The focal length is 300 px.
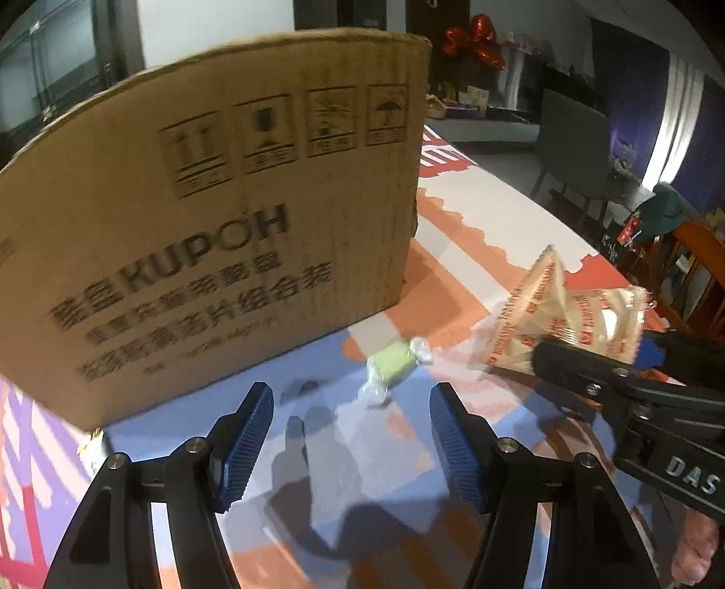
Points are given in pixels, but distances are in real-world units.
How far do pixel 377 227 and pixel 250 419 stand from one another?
94 mm

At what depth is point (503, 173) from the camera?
2.06m

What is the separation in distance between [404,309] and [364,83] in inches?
5.35

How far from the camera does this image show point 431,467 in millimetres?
120

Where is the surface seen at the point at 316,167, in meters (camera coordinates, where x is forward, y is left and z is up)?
(0.093, 0.015, 0.043)

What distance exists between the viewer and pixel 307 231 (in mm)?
111

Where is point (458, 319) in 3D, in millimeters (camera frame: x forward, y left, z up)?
(182, -61, -16)

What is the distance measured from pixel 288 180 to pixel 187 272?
0.160 ft

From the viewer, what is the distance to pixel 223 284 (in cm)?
10.6

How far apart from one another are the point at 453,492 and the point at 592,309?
4.20 inches

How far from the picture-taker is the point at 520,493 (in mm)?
52

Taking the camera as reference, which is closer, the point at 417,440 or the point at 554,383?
the point at 554,383

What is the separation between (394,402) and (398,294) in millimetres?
66

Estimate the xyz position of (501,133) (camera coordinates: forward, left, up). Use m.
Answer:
(2.168, -1.251, 1.461)

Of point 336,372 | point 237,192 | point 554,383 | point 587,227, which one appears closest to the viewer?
point 237,192

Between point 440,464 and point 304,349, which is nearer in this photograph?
point 440,464

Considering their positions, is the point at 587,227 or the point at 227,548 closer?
the point at 227,548

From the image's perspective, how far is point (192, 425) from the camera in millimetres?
130

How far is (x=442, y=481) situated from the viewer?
0.12 m

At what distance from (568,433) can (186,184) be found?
0.685 ft

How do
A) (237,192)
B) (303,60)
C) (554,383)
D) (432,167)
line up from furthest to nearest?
(432,167)
(554,383)
(237,192)
(303,60)

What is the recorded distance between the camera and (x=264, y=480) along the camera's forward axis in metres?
0.12

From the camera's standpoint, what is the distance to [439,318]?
182 mm
